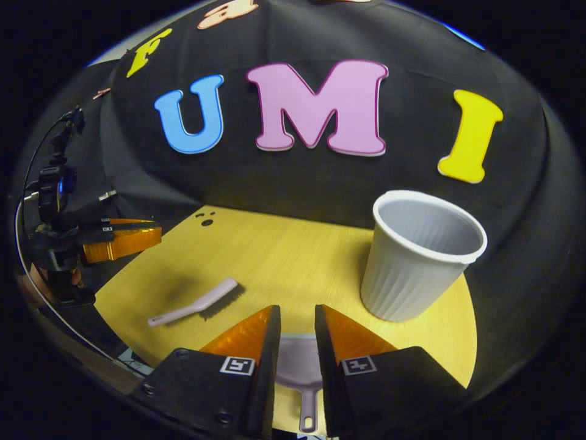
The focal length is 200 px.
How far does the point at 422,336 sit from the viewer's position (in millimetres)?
268

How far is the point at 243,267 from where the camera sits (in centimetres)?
50.8

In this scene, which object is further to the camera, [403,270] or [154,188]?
[154,188]

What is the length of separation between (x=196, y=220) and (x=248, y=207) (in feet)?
0.788

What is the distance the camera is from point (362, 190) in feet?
1.855

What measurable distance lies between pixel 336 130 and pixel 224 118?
357mm

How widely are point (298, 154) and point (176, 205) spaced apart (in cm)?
65.9

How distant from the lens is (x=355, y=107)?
40.5 cm

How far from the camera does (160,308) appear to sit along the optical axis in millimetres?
355

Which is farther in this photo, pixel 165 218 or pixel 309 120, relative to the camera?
pixel 165 218

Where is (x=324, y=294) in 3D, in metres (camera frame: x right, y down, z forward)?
(0.072, 0.193, 0.415)

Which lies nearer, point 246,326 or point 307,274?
point 246,326

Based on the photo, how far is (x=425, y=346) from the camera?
0.241 m

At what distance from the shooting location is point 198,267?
501 mm

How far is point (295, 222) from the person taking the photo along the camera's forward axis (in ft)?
2.382

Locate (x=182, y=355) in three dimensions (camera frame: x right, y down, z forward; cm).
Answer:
(-5.4, 7.4, 6.1)

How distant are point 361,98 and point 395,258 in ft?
1.426

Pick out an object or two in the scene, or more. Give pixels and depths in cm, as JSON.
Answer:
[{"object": "desktop", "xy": [284, 263], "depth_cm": 52.0}]
